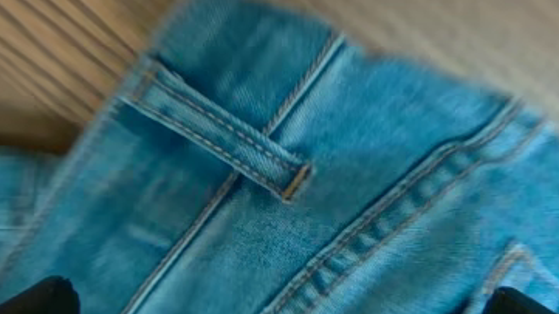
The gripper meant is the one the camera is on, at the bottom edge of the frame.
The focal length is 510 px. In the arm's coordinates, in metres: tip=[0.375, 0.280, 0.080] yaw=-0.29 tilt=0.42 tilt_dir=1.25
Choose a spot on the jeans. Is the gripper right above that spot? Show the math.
Jeans: at (298, 201)
Spot straight below the gripper: (277, 215)
Gap right in the image ~ 0.008 m
Gap up in the image ~ 0.005 m
Image right, in the arm's axes = (cos(yaw), sin(yaw)) = (cos(-0.29), sin(-0.29)) = (0.958, -0.286)
Image up, in the arm's axes = (-sin(yaw), cos(yaw)) = (0.286, 0.958)
Move = gap right * image right + gap up * image up = 0.008 * (0.958, -0.286) + 0.005 * (0.286, 0.958) = (0.009, 0.003) m
New position = tip + move = (0.375, 0.280) + (0.009, 0.003) = (0.384, 0.283) m
Length of the move = sqrt(0.009**2 + 0.003**2) = 0.009 m
Lined up (within 0.02 m)? 0.009 < 0.02, so yes
